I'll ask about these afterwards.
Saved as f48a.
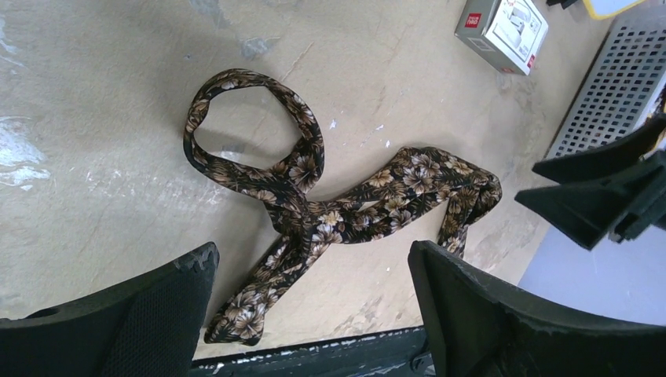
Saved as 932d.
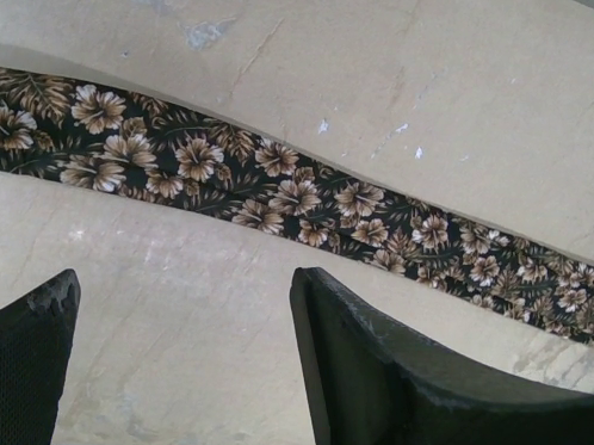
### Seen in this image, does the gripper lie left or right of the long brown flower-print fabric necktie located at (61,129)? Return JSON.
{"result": "right"}

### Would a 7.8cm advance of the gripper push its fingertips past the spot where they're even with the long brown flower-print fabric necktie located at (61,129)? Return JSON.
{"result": false}

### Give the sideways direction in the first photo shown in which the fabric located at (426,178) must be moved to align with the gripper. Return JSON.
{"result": "left"}

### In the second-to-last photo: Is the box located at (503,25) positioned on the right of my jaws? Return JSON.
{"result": true}

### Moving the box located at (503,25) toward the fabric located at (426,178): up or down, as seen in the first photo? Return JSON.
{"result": "down"}

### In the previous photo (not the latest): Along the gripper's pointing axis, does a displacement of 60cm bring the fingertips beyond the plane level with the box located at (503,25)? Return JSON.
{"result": true}

